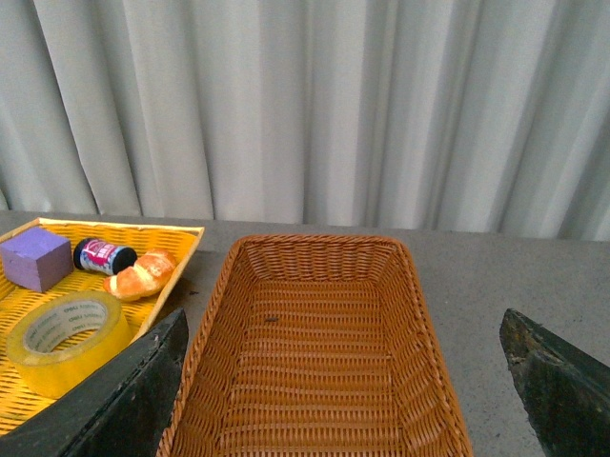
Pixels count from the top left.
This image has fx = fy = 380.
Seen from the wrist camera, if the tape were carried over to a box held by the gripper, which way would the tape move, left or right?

right

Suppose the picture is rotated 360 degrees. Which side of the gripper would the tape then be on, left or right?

left

